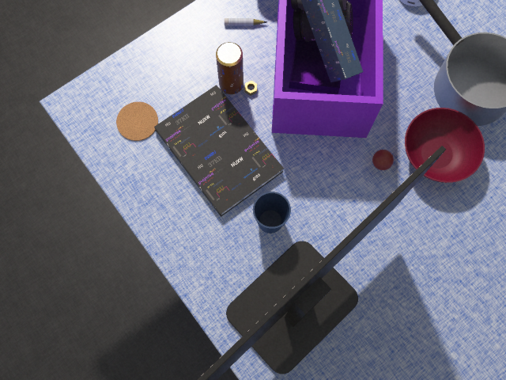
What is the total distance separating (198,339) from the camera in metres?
1.888

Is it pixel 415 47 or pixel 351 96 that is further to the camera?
pixel 415 47

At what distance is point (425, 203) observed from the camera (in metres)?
1.236

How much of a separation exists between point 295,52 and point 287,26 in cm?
7.7

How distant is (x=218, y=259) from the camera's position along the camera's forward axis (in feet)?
3.945

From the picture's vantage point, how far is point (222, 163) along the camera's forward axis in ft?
4.057

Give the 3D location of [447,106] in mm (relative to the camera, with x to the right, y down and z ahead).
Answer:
(407, -174, 1266)

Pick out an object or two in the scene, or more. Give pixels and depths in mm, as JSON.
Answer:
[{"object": "monitor", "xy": [282, 278], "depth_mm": 1182}, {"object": "bowl", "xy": [449, 135], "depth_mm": 1269}]

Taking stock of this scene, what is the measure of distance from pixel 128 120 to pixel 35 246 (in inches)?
34.74

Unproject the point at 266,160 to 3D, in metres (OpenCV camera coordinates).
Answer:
(0.027, -0.061, 1.239)

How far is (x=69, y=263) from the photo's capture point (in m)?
1.956

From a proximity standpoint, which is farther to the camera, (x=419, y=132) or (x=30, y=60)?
(x=30, y=60)

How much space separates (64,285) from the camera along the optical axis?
6.349ft

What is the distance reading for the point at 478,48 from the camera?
4.248 ft

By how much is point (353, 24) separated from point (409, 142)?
0.306 m

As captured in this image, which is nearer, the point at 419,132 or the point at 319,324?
the point at 319,324

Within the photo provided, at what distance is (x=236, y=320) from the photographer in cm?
115.9

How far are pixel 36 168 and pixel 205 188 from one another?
104.4cm
